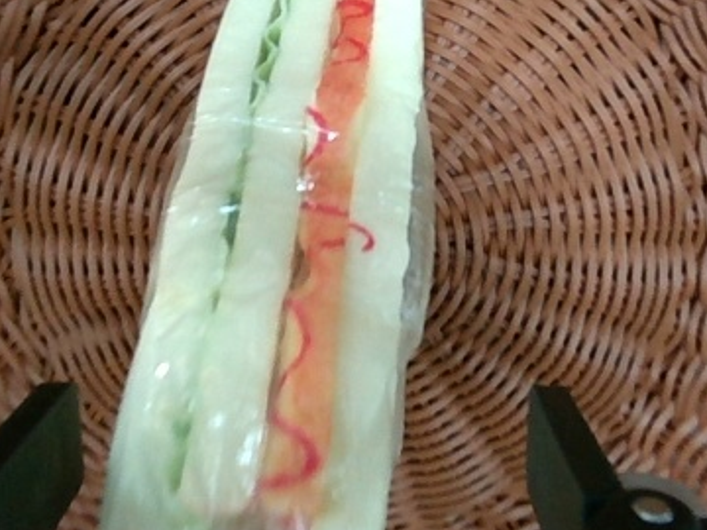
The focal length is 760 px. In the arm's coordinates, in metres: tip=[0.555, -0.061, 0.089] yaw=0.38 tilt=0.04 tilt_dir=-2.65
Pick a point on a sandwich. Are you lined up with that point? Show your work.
Sandwich: pixel (303, 303)
Going straight down, the gripper lands at: (310, 397)
Offset right in the image ~ 0.001 m
Offset up in the image ~ 0.027 m
Image right, in the arm's axes = (cos(yaw), sin(yaw)) = (cos(0.38), sin(0.38)) = (0.929, 0.371)
Image up, in the arm's axes = (-sin(yaw), cos(yaw)) = (-0.371, 0.929)
Move = offset right * image right + offset up * image up = 0.001 * (0.929, 0.371) + 0.027 * (-0.371, 0.929) = (-0.009, 0.025) m
Target = tip + move = (0.555, -0.061) + (-0.009, 0.025) = (0.546, -0.036) m
Distance to move = sqrt((-0.009)**2 + 0.025**2) = 0.027 m
Lined up (within 0.02 m)? 0.027 >= 0.02, so no
